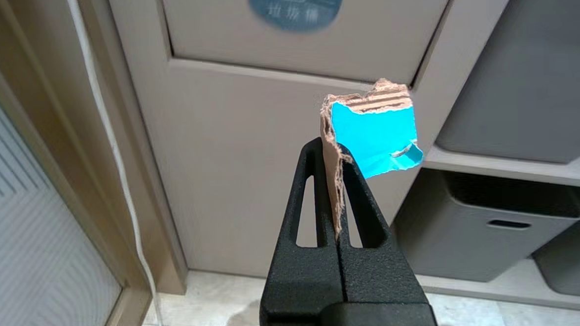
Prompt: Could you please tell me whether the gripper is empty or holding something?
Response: The gripper is holding a torn piece of cardboard.

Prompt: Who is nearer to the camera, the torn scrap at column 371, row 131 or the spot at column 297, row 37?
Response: The torn scrap.

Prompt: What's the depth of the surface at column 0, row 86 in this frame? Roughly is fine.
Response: 320 millimeters.

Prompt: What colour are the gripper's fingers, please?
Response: Black

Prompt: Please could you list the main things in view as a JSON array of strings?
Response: ["black gripper", "torn piece of cardboard with a blue face", "pale cabinet panel", "round blue label", "grey bins", "white cable", "light floor"]

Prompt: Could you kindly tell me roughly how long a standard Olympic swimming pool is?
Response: 50 metres

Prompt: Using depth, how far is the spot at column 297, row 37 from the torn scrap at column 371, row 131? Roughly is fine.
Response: 267 millimeters.

